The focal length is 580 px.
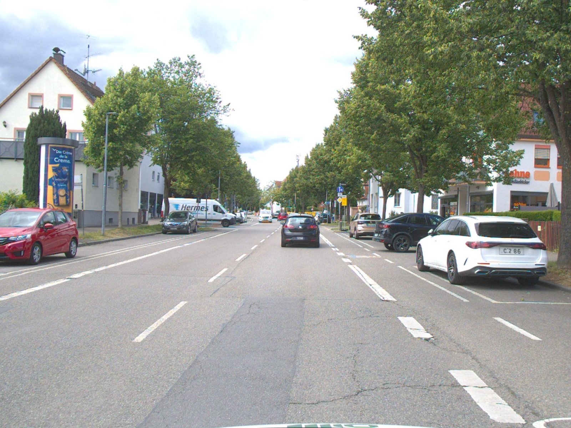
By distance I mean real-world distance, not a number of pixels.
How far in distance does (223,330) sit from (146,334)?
967 millimetres

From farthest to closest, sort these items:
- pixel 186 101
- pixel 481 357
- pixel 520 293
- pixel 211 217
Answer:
pixel 211 217, pixel 186 101, pixel 520 293, pixel 481 357

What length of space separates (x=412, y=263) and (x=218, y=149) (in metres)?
30.4

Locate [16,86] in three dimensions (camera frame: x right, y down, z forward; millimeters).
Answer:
(-18520, -8400, 40238)

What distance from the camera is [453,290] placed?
37.2 ft

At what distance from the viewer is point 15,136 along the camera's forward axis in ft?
135

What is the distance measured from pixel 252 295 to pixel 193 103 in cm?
3306

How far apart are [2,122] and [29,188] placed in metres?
10.8

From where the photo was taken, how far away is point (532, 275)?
39.1 feet

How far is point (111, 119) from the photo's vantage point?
106ft

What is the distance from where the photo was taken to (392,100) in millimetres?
29437

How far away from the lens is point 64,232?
17.9m

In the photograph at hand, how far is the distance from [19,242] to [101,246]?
9243 mm

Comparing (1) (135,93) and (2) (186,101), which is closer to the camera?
(1) (135,93)

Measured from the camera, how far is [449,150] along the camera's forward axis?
95.7ft

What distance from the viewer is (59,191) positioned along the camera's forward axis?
81.6ft

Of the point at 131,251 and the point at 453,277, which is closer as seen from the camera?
the point at 453,277

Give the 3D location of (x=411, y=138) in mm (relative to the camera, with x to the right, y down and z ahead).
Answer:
(6117, -3503, 27846)

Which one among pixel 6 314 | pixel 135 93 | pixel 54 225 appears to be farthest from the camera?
pixel 135 93

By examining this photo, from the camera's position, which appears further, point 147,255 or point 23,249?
point 147,255

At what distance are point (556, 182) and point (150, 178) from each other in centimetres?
4650

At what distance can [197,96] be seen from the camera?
43105 mm

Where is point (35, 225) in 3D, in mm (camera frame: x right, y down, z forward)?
(-6932, 306, 16221)
